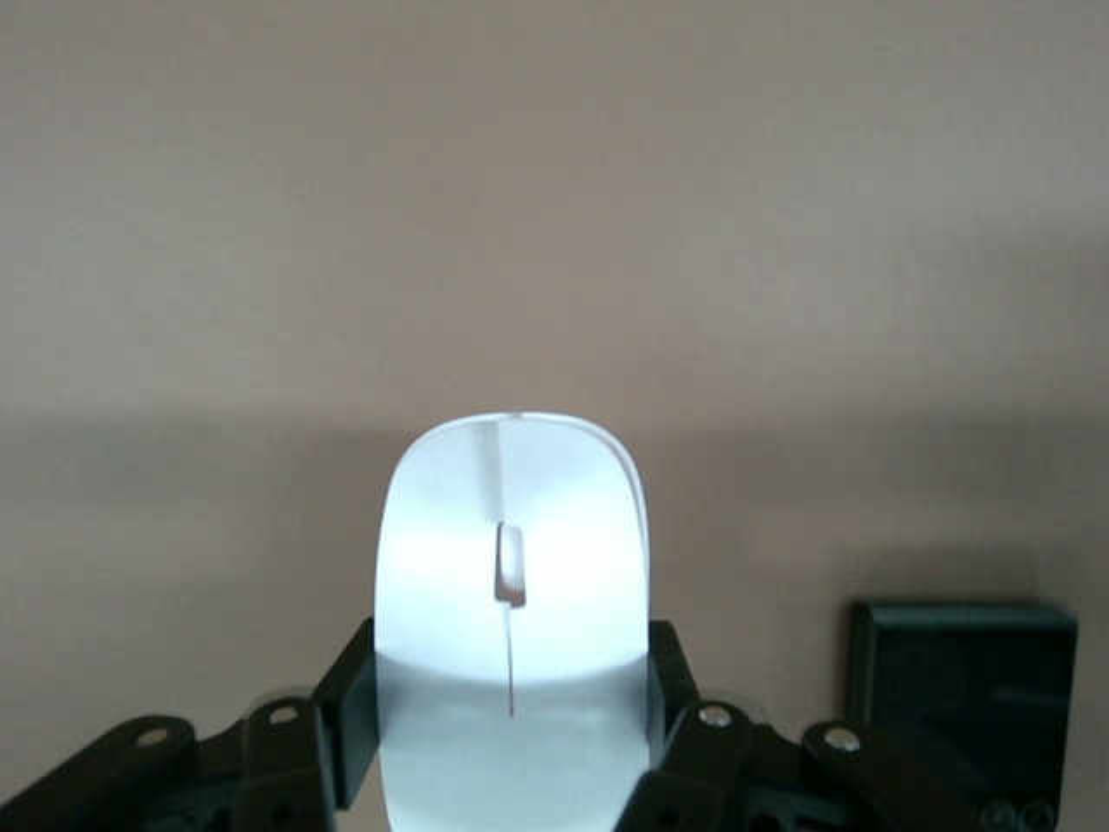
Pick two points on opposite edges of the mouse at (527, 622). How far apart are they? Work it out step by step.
Real size ≈ 5.6 cm
Edge pixels: (375, 622), (647, 622)
Size in the image = 647 − 375 = 272 px
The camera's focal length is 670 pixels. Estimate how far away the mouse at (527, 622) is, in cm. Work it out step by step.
Depth = focal length × real size ÷ size in the image = 670 × 5.6 ÷ 272 = 13.8 cm
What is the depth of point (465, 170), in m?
0.219
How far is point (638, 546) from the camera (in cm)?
13.6
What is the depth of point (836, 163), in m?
0.222
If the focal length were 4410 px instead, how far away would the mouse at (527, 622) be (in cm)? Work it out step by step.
Depth = focal length × real size ÷ size in the image = 4410 × 5.6 ÷ 272 = 90.8 cm
